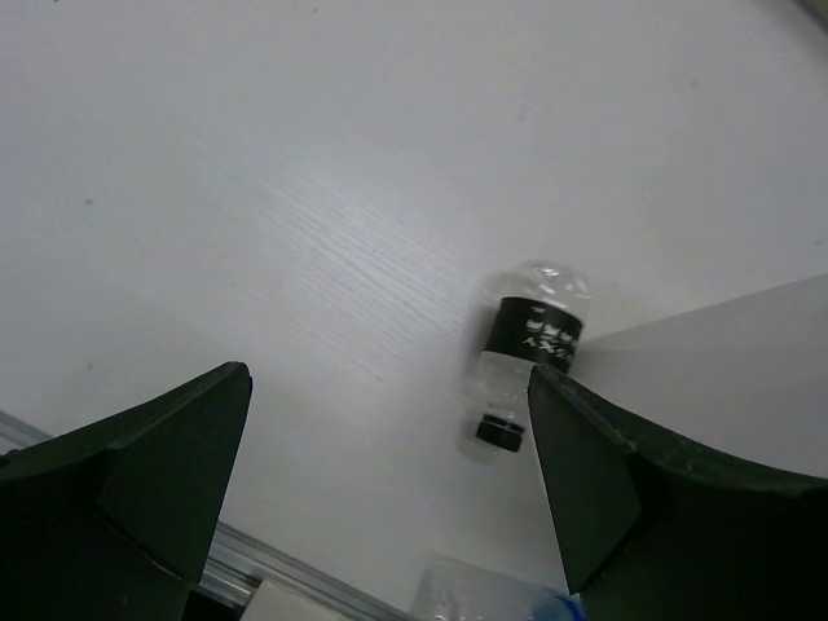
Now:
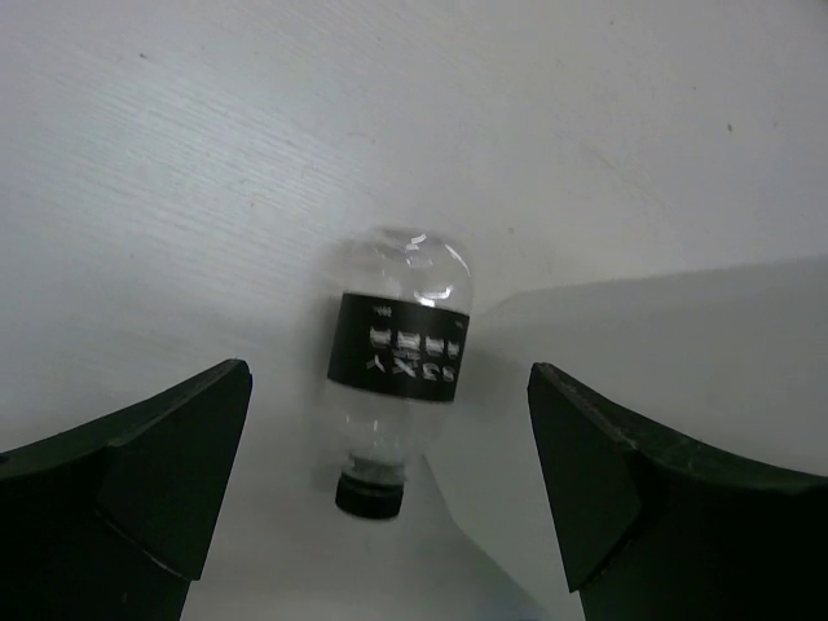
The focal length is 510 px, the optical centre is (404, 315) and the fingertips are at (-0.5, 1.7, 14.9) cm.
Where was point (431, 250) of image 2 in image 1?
[565, 279]
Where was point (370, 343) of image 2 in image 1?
[526, 329]
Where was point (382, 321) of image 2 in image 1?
[536, 316]
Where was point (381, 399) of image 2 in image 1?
[528, 364]
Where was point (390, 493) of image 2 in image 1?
[518, 432]
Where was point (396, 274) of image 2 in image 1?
[544, 291]
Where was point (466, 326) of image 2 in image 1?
[579, 332]
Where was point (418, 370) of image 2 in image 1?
[554, 350]
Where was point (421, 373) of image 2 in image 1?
[555, 352]
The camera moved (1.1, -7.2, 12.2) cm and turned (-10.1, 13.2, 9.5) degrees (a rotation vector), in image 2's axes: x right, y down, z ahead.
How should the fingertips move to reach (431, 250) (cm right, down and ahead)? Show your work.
In image 1: (565, 279)
Lens distortion: small
With the camera's turn undone = (565, 279) rotated by (10.1, -13.2, -9.5) degrees = (430, 174)
Disparity in y = 174 − 250 = -76 px
Pixels from centre = 174 − 315 = -141 px
Depth = (focal length × move down − pixels from centre × move ahead) / disparity = (510 × (-7.2) − (-141) × 12.2) / (-76) = (-3672 − (-1720.2)) / (-76) = -1951.8 / (-76) = 25.7 cm
Right of the camera = (x − centre x) × depth / focal length = (431 − 404) × 25.7 / 510 = 1.4 cm
Down from the camera = (y − centre y) × depth / focal length = (250 − 315) × 25.7 / 510 = -3.3 cm
Offset = (right, down, depth) − fingertips = (1.4, -3.3, 25.7) − (-0.5, 1.7, 14.9) = (1.9, -5.0, 10.8) cm
If I closed now, would that point be between the fingertips? no
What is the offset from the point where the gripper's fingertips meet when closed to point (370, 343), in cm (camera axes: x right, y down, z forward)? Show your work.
In image 1: (526, 329)
Lens distortion: small
With the camera's turn undone = (526, 329) rotated by (10.1, -13.2, -9.5) degrees = (400, 229)
Disparity in y = 229 − 343 = -114 px
Pixels from centre = 229 − 315 = -86 px
Depth = (focal length × move down − pixels from centre × move ahead) / disparity = (510 × (-7.2) − (-86) × 12.2) / (-114) = (-3672 − (-1049.2)) / (-114) = -2622.8 / (-114) = 23.0 cm
Right of the camera = (x − centre x) × depth / focal length = (370 − 404) × 23.0 / 510 = -1.5 cm
Down from the camera = (y − centre y) × depth / focal length = (343 − 315) × 23.0 / 510 = 1.3 cm
Offset = (right, down, depth) − fingertips = (-1.5, 1.3, 23.0) − (-0.5, 1.7, 14.9) = (-1.0, -0.4, 8.1) cm
If I closed now, would that point be between the fingertips? no
